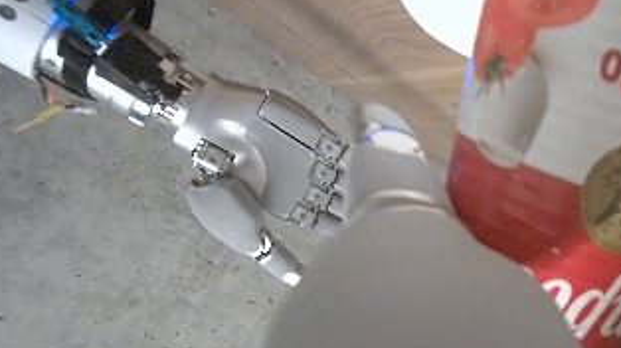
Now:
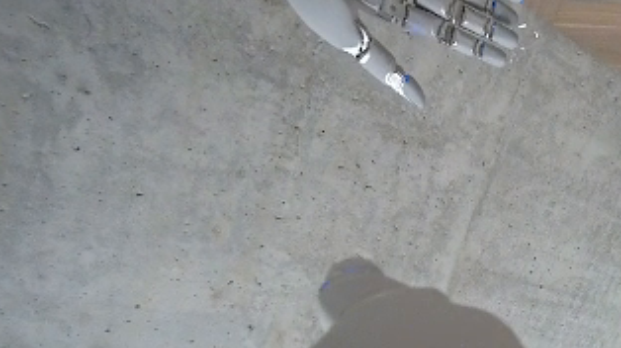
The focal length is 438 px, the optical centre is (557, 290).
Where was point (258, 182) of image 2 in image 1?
[152, 312]
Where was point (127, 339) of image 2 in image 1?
out of view
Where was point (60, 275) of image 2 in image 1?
out of view
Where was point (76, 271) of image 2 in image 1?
out of view
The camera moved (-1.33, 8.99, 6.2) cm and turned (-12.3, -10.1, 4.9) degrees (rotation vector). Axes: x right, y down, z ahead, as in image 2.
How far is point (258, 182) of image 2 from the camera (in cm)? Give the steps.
Same point in image 1: (152, 312)
Lens distortion: small, but non-square pixels can throw off triangulation
Depth ≈ 75.9 cm
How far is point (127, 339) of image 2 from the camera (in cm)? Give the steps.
Same point in image 1: out of view, so can't triangulate
Depth ≈ 75.9 cm
